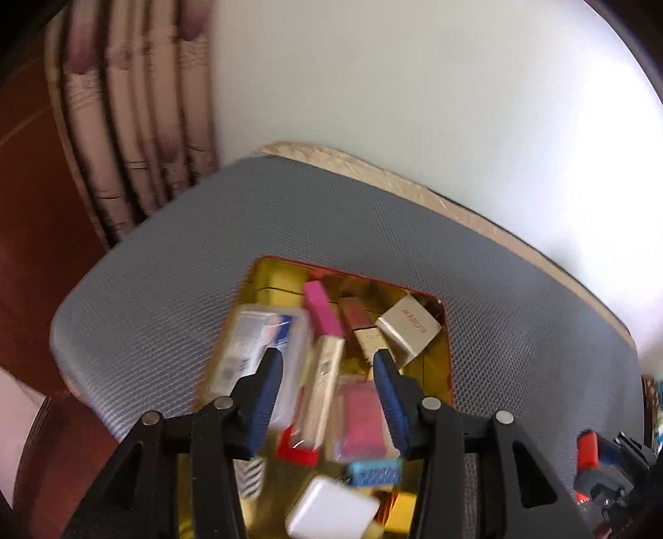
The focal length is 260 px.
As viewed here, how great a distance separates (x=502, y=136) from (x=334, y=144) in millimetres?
359

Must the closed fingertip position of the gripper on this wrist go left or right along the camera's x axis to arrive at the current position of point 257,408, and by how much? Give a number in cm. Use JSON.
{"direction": "left", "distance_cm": 2.3}

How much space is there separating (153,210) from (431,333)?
2.268 ft

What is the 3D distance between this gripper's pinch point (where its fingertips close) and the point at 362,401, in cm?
7.1

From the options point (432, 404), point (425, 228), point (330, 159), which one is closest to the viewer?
point (432, 404)

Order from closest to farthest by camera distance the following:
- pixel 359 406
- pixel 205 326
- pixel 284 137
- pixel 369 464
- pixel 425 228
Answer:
pixel 369 464, pixel 359 406, pixel 205 326, pixel 425 228, pixel 284 137

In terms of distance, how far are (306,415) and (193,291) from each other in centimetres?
17.2

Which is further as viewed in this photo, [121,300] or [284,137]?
[284,137]

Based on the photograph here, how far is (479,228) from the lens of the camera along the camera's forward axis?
16.49 inches

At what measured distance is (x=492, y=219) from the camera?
18.31 inches

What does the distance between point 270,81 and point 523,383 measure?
2.396 feet

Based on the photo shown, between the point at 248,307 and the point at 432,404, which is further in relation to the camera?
the point at 248,307

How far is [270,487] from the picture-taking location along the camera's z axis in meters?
0.145

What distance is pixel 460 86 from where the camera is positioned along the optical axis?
31.1cm

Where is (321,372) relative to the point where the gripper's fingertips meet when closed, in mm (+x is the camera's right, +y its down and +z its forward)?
(-5, 24, 38)

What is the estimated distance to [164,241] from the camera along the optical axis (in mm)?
278

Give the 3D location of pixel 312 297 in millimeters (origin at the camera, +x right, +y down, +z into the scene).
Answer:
(-14, 10, 217)

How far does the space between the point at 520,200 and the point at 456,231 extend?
0.204 meters

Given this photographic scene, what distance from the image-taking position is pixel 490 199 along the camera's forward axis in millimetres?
439

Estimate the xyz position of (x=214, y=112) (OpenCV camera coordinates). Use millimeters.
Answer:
(-315, -480, 540)

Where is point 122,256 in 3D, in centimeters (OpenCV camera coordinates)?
(-26.6, -3.8, 25.1)

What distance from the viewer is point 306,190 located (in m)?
0.389

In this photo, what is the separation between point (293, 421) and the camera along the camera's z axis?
6.04 inches

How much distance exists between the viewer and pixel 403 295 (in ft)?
0.727

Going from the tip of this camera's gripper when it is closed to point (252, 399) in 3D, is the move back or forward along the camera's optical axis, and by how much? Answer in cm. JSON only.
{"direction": "back", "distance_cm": 5.3}

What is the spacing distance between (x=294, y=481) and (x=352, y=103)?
1.946ft
